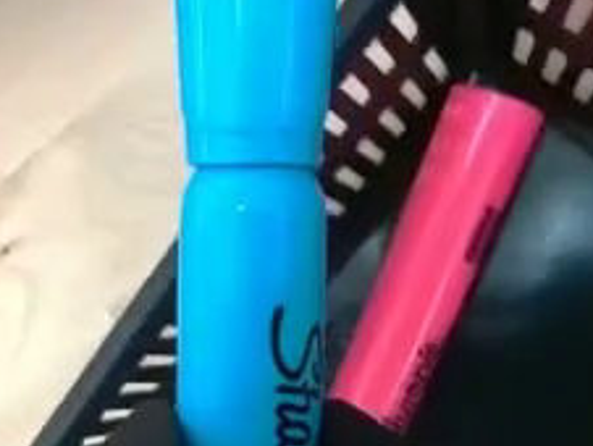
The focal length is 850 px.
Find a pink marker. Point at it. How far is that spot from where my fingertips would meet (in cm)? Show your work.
Where the fingertips would meet: pixel (252, 445), depth ≈ 11.0 cm
Pink marker: pixel (431, 250), depth ≈ 16.7 cm
Forward = object depth - fingertip depth = 16.7 - 11.0 = 5.7 cm
Right of the fingertips ≈ 4.0 cm
Down from the fingertips ≈ -2.8 cm
Distance = √(forward² + right² + down²) = √(5.7² + 4.0² + (-2.8)²) = 7.5 cm
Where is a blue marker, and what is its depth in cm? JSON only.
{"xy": [247, 263], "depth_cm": 9.0}
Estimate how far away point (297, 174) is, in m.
0.09
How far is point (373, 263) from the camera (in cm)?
18.9
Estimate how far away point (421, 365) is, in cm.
17.0
